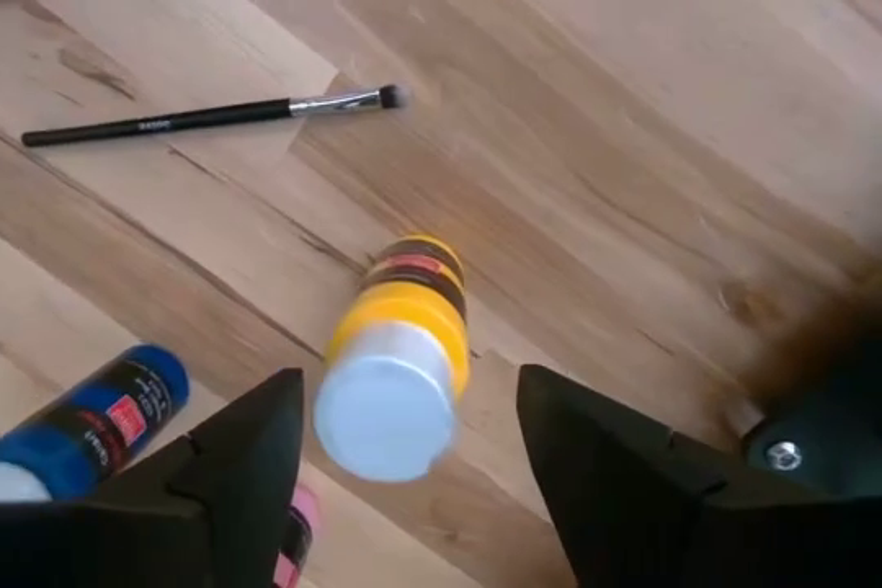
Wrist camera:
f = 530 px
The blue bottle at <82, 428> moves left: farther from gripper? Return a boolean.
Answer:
true
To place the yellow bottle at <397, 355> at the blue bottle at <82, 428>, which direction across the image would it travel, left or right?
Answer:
left
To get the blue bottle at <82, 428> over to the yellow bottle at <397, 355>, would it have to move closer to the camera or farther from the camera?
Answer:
closer
